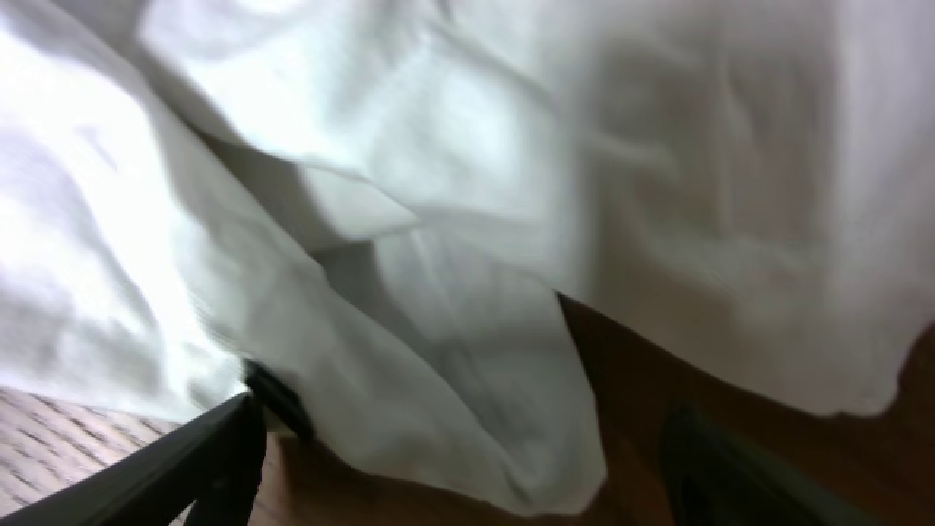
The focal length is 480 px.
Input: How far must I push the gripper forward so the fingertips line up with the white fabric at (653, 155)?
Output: Approximately 4 centimetres
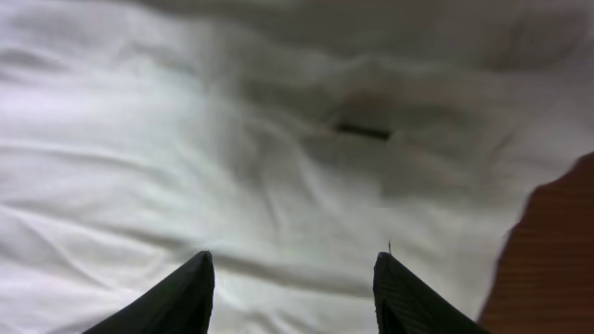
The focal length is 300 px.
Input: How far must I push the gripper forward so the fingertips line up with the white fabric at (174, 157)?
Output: Approximately 4 centimetres
